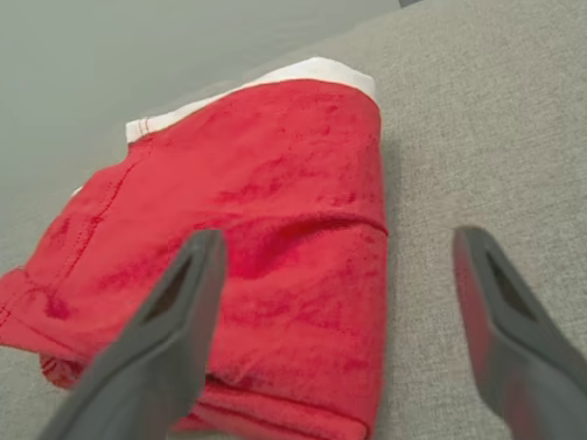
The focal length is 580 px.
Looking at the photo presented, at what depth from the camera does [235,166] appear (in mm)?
248

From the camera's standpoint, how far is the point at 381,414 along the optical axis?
200 mm

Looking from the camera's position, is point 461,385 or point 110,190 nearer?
point 461,385

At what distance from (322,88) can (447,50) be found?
130mm

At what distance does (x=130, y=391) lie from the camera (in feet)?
0.248

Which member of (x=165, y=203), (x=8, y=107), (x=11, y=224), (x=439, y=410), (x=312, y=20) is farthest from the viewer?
(x=8, y=107)

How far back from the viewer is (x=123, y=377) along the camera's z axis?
7.8 centimetres

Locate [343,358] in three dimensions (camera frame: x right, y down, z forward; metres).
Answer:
(0.017, 0.046, 0.192)

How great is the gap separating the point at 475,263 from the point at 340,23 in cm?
78.0

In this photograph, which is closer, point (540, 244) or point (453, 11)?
point (540, 244)

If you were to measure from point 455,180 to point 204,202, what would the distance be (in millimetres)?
112

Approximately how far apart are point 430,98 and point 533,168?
91 millimetres

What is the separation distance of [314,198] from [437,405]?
89 millimetres

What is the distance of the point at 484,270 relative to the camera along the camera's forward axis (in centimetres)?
9.3

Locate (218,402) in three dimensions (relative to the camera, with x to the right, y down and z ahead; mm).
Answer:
(-24, 59, 190)

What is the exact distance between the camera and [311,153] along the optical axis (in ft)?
0.785

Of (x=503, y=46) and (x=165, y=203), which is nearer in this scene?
(x=165, y=203)

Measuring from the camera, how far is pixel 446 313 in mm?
213

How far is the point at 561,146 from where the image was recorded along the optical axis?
24.3 centimetres

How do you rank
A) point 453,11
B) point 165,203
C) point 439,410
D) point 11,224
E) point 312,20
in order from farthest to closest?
point 312,20, point 11,224, point 453,11, point 165,203, point 439,410

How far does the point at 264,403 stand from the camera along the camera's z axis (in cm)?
18.6

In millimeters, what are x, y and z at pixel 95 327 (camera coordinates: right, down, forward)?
(-69, 37, 205)

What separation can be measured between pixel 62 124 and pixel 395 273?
92.0cm
